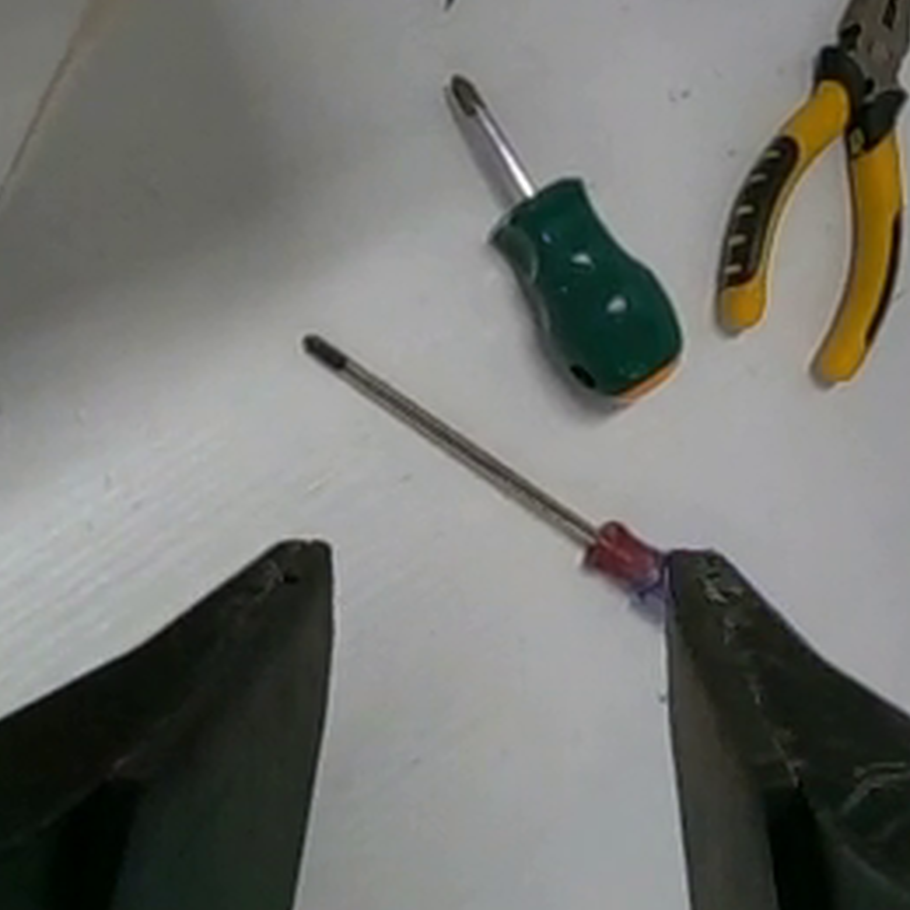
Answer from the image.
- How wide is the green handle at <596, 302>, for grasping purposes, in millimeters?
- 30 millimeters
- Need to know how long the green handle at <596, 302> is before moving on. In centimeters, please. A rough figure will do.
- 6 centimeters
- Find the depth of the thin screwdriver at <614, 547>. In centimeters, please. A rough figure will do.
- 38 centimeters
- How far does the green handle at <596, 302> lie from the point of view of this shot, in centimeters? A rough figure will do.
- 36 centimeters
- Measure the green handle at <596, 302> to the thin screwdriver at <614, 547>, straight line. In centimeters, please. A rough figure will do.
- 7 centimeters
